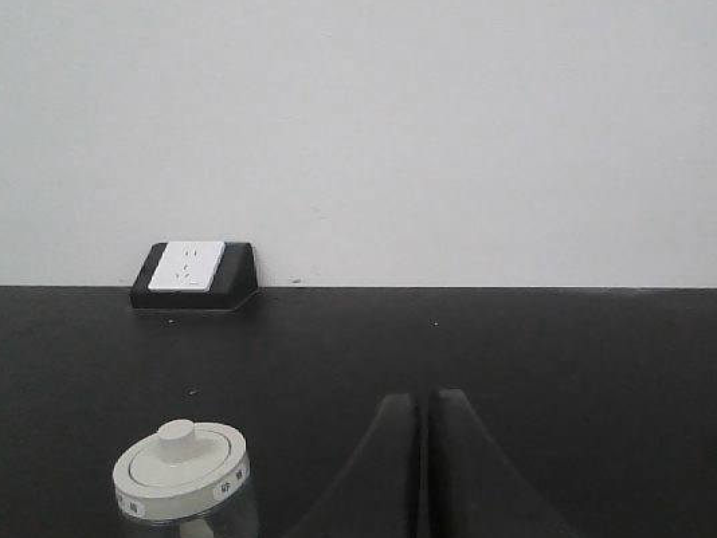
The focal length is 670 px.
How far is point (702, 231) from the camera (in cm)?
84.3
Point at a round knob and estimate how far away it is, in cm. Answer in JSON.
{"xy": [177, 438], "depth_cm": 41.5}
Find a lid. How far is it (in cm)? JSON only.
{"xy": [183, 470], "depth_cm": 41.3}
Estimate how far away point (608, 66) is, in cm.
79.0
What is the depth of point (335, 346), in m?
0.759
